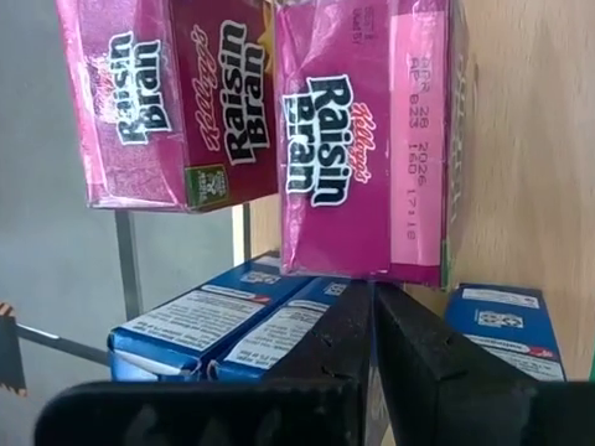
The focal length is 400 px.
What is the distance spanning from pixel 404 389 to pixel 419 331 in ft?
0.04

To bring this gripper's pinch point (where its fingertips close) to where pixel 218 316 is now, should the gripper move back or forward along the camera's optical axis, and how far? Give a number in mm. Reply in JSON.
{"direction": "forward", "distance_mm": 52}

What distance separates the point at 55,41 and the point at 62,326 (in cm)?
117.8

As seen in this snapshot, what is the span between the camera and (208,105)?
4.95 inches

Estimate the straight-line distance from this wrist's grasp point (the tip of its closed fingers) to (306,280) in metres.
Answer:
0.09

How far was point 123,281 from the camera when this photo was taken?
5.343 ft

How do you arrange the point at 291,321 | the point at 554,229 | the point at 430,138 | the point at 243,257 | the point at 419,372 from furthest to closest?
the point at 243,257 > the point at 554,229 > the point at 291,321 > the point at 430,138 > the point at 419,372

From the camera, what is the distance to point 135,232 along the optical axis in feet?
5.04

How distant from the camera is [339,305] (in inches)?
3.40

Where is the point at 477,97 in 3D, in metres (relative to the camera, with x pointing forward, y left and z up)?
(0.184, -0.086, 0.060)

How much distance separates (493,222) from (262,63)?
0.432 feet

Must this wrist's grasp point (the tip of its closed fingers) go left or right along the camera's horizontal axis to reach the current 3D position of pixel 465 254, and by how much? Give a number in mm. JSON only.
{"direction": "right", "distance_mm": 67}

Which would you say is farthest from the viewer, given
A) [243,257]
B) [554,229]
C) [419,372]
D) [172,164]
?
[243,257]

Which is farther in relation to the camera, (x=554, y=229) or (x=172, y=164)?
(x=554, y=229)

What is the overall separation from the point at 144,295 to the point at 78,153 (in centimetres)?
58.8

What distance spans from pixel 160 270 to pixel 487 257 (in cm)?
146.6

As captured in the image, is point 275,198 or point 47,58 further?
point 47,58

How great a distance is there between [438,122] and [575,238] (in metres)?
0.14

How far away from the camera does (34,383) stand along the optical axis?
2071 millimetres

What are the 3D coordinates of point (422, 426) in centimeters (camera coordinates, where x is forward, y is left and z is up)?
(6.2, -2.0, -3.3)

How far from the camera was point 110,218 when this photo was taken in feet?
5.19

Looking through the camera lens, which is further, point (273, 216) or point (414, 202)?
point (273, 216)

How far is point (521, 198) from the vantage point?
0.603 ft

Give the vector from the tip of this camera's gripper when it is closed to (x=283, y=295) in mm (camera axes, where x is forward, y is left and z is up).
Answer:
(72, 26, -12)

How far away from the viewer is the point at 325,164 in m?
0.10

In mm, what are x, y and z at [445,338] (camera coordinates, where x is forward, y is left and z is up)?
(69, -26, -21)

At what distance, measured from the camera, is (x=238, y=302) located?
173mm
